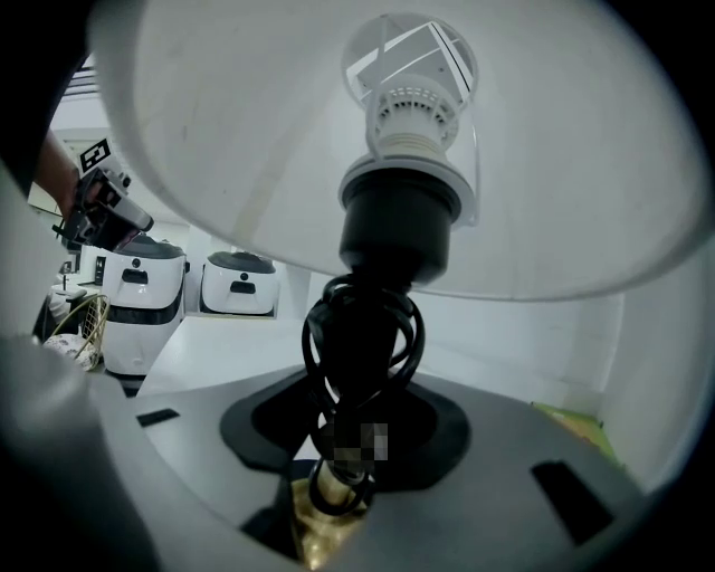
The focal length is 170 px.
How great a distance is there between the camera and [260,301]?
1.081 metres

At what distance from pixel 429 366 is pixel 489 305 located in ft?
0.754

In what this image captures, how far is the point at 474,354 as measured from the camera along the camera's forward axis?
0.353 m

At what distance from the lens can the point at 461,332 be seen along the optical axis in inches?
15.28

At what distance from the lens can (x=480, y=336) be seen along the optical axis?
352mm

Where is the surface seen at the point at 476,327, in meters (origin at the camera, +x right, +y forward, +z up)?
(0.297, 0.363, -0.109)

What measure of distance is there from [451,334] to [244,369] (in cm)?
49.9

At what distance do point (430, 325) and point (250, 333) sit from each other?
1.788ft

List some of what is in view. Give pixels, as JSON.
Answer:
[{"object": "shade", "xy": [223, 134]}]

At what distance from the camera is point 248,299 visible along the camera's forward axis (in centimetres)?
101.8

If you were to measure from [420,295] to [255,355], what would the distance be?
18.76 inches

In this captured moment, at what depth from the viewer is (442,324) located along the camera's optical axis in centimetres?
42.9

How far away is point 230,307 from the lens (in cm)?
93.1

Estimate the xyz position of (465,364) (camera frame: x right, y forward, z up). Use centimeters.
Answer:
(27.2, 36.0, -20.3)

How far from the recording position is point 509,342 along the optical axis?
0.981ft
